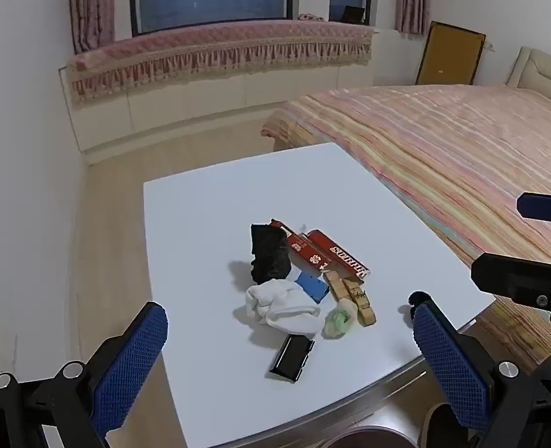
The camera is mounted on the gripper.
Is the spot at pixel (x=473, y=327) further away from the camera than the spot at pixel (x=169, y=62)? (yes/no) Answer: No.
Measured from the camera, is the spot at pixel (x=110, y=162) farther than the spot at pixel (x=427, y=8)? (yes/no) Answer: No.
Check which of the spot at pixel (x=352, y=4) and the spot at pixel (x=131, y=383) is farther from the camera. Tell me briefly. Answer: My answer is the spot at pixel (x=352, y=4).
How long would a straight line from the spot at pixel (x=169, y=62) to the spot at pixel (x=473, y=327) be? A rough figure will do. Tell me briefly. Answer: 163 cm
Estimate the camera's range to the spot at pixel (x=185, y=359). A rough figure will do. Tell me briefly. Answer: I'd say 23 cm.
